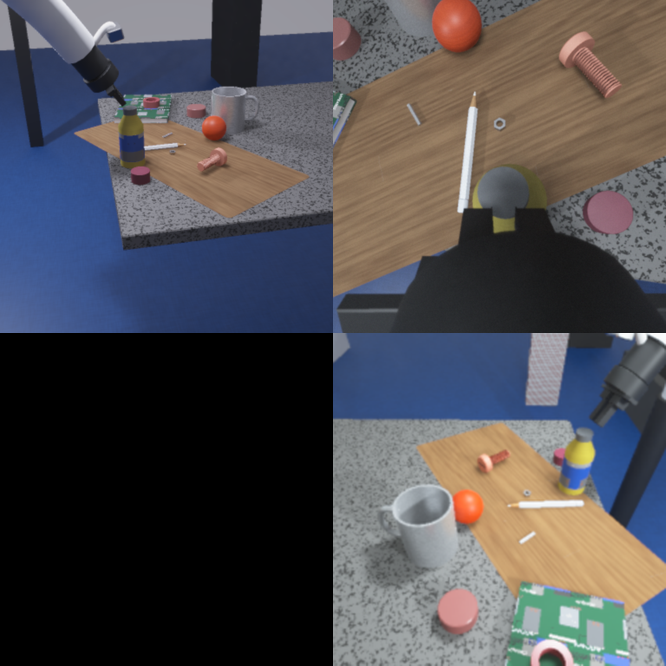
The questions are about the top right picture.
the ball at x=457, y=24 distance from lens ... 0.278 m
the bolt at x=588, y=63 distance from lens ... 0.272 m
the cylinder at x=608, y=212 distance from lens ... 0.237 m
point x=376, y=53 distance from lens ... 0.348 m
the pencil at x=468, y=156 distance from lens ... 0.282 m
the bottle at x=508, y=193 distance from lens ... 0.146 m
